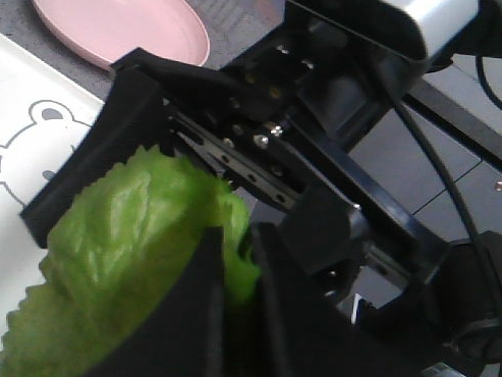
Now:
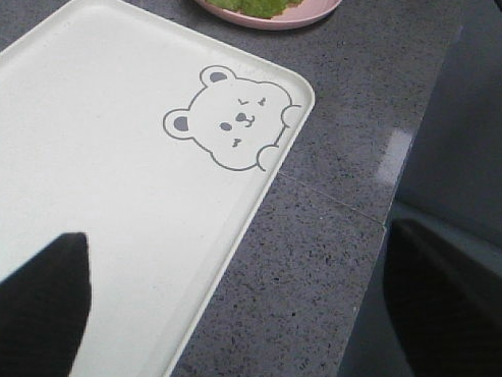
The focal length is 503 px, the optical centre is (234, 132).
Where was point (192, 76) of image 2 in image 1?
[20, 108]
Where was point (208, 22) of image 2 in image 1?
[52, 49]
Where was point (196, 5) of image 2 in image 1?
[42, 27]
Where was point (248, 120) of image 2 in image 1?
hidden
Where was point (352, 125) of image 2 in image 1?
hidden
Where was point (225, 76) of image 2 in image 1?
[61, 116]
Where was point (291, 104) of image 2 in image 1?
hidden
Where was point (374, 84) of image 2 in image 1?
hidden
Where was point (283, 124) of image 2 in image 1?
hidden
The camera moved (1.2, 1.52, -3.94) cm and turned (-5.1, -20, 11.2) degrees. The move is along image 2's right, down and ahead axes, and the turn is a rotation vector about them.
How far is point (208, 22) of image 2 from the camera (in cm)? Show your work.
In image 1: (52, 49)
Lens distortion: small
With the camera's turn undone = (52, 49) rotated by (5.1, 20, -11.2) degrees = (217, 28)
Shift in x = 217 - 208 = 9 px, too small to triangulate
Depth by eye: about 54.0 cm
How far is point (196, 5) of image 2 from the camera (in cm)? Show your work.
In image 1: (42, 27)
Lens distortion: small
With the camera's turn undone = (42, 27) rotated by (5.1, 20, -11.2) degrees = (204, 10)
Shift in x = 204 - 196 = 8 px, too small to triangulate
Depth by eye: about 55.7 cm
